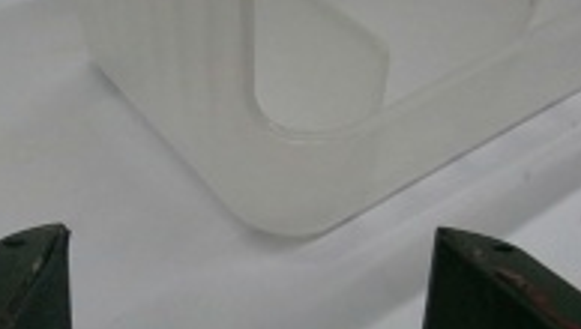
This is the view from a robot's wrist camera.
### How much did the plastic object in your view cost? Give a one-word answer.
Unknown

### Looking at this photo, what's the depth of the bin at (387, 13)? Give it in centimetres. Number only.
27.2

### Pixel (124, 124): how much farther than pixel (118, 288)? Give it in centimetres. Number only.
4.9

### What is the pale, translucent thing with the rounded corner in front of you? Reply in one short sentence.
It looks like a translucent plastic container or tray.

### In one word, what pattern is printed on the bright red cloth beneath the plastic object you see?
White

### How much depth separates pixel (447, 249) from pixel (172, 163)? Give it in centimetres. Number only.
12.1

### Based on this photo, what's the distance between the bin at (387, 13) and pixel (172, 163)? Give it in centimetres. Number only.
11.0

